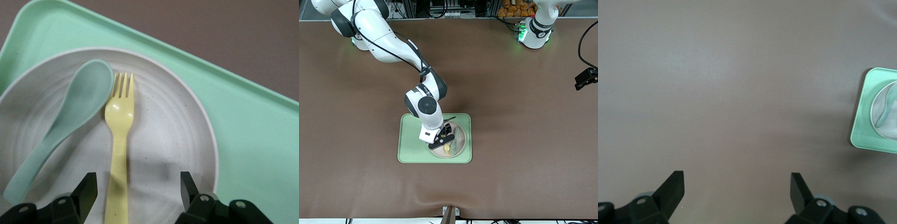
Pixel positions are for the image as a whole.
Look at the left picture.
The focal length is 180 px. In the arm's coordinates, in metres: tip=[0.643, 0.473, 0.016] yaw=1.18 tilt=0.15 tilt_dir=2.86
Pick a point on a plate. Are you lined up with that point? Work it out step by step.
Plate: at (177, 140)
Where the gripper would land: (139, 175)
Offset right in the image ≈ 0.037 m
Offset up in the image ≈ 0.034 m
Image right, in the arm's axes = (cos(yaw), sin(yaw)) = (cos(1.18), sin(1.18)) = (0.381, 0.925)
Image up, in the arm's axes = (-sin(yaw), cos(yaw)) = (-0.925, 0.381)
Move = offset right · image right + offset up · image up = 0.037 · (0.381, 0.925) + 0.034 · (-0.925, 0.381) = (-0.017, 0.047) m
Target = tip + move = (0.643, 0.473) + (-0.017, 0.047) = (0.626, 0.520) m
Distance to move = √((-0.017)² + 0.047²) = 0.050 m
Lined up (within 0.02 m)? 0.050 ≥ 0.02, so no
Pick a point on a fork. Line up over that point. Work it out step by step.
Fork: at (119, 154)
Where the gripper would land: (139, 175)
Offset right in the image ≈ -0.017 m
Offset up in the image ≈ 0.022 m
Image right, in the arm's axes = (cos(yaw), sin(yaw)) = (cos(1.18), sin(1.18)) = (0.381, 0.925)
Image up, in the arm's axes = (-sin(yaw), cos(yaw)) = (-0.925, 0.381)
Move = offset right · image right + offset up · image up = -0.017 · (0.381, 0.925) + 0.022 · (-0.925, 0.381) = (-0.027, -0.007) m
Target = tip + move = (0.643, 0.473) + (-0.027, -0.007) = (0.616, 0.466) m
Distance to move = √((-0.027)² + (-0.007)²) = 0.028 m
Lined up before moving (within 0.02 m)? 0.028 ≥ 0.02, so no
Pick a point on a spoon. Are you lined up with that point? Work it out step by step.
Spoon: at (66, 126)
Where the gripper would land: (139, 175)
Offset right in the image ≈ -0.060 m
Offset up in the image ≈ 0.049 m
Image right, in the arm's axes = (cos(yaw), sin(yaw)) = (cos(1.18), sin(1.18)) = (0.381, 0.925)
Image up, in the arm's axes = (-sin(yaw), cos(yaw)) = (-0.925, 0.381)
Move = offset right · image right + offset up · image up = -0.060 · (0.381, 0.925) + 0.049 · (-0.925, 0.381) = (-0.068, -0.037) m
Target = tip + move = (0.643, 0.473) + (-0.068, -0.037) = (0.575, 0.436) m
Distance to move = √((-0.068)² + (-0.037)²) = 0.077 m
Lined up (within 0.02 m)? 0.077 ≥ 0.02, so no
